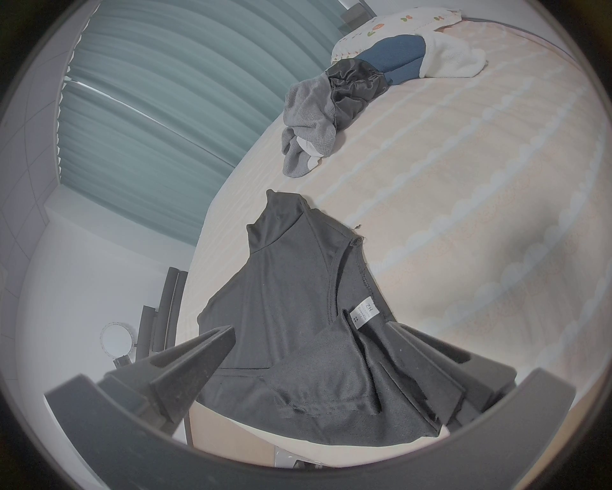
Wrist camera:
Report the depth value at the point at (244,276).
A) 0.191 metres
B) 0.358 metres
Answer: B)
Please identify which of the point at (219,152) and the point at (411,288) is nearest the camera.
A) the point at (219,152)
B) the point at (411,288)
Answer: B)
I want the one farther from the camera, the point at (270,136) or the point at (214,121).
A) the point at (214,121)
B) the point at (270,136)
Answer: A)
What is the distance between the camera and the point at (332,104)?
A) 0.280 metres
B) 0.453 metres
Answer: A)
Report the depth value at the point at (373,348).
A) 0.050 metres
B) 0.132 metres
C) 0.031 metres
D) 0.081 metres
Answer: B)
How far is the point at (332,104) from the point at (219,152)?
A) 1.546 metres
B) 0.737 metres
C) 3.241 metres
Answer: A)
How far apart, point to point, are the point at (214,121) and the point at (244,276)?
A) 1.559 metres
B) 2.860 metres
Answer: A)
